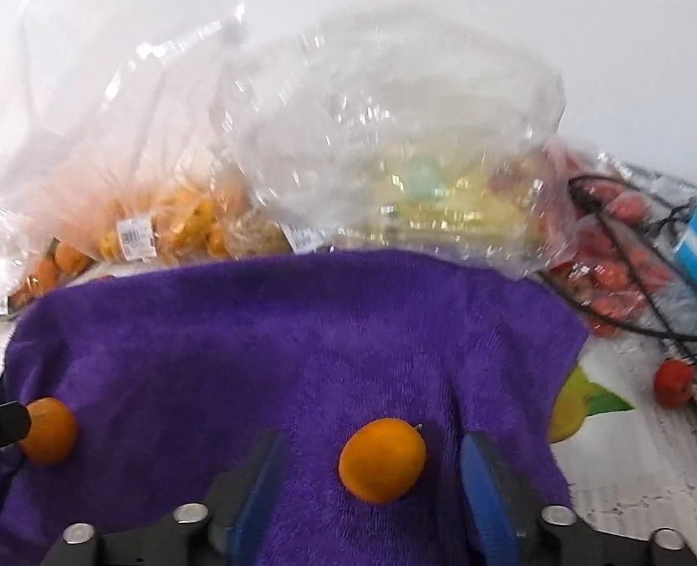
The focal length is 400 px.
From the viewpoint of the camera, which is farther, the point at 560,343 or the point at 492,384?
the point at 560,343

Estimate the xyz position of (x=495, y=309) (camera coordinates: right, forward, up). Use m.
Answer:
(0.072, 0.184, -0.012)

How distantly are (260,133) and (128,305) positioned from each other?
14.9 centimetres

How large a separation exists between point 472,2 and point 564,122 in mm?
143

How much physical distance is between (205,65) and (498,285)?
202mm

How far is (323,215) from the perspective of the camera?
9.31 inches

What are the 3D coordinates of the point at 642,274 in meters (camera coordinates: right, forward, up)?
(0.173, 0.189, 0.011)

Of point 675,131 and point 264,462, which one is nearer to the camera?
point 264,462

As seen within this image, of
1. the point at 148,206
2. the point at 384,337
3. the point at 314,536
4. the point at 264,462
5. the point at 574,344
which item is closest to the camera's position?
the point at 264,462

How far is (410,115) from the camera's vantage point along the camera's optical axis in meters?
0.175

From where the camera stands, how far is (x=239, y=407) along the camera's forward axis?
0.641ft

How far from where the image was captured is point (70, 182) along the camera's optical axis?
22.9 cm

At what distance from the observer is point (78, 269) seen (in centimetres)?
34.0

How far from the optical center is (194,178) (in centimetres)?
28.1

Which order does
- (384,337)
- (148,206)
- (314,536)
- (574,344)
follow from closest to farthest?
(314,536) → (574,344) → (384,337) → (148,206)

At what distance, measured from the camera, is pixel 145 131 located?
0.223 m

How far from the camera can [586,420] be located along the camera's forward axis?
0.159m

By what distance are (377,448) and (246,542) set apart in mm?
79

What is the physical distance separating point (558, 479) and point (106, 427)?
23.5 cm

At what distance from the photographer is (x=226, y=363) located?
21.9cm

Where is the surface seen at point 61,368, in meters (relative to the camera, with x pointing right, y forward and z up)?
(-0.216, 0.236, -0.054)

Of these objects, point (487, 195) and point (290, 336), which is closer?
point (487, 195)

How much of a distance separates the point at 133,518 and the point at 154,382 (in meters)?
0.086
